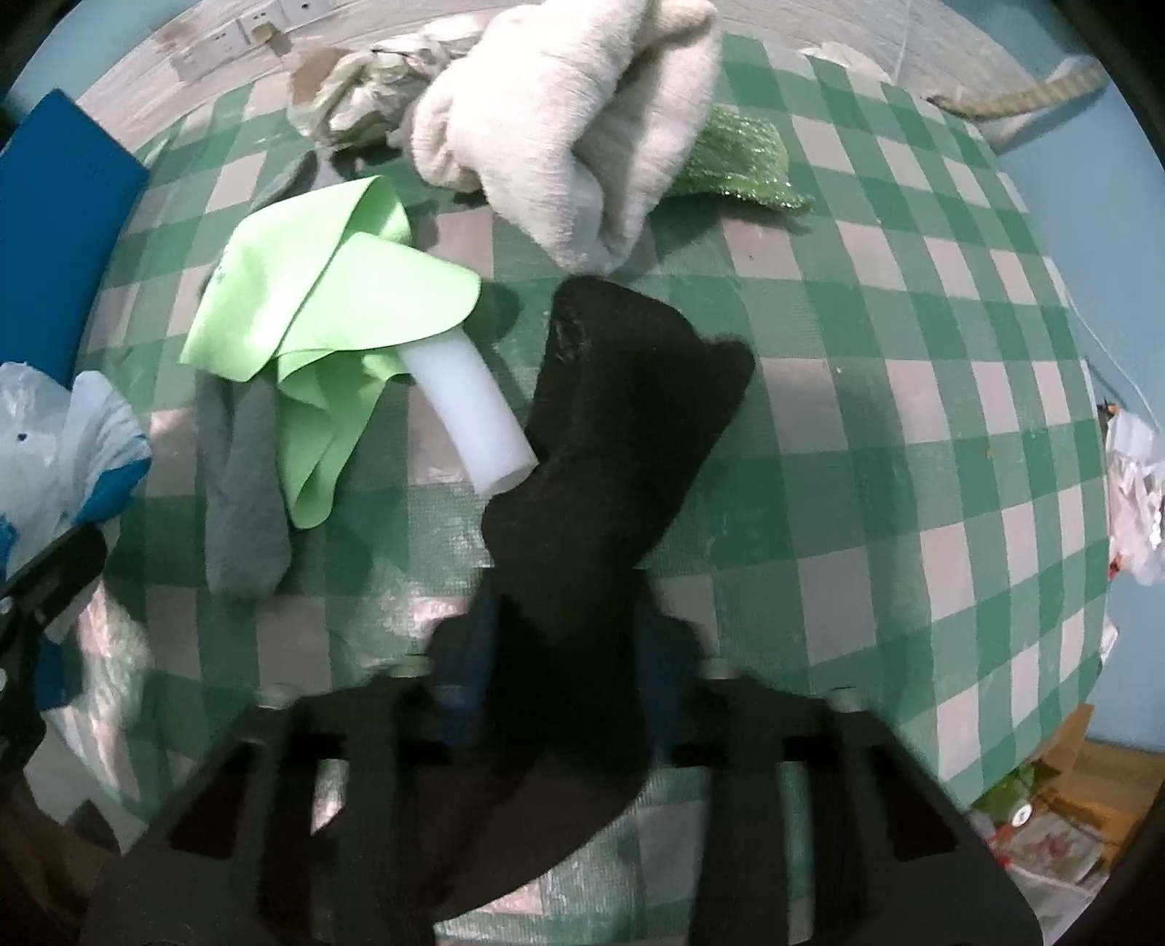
depth at the towel (centimeters): 8.0
width (the tube) (centimeters): 1.9
the black sock at pixel column 619, row 437 to the towel at pixel column 576, row 124 straight line (centimeters): 7.7
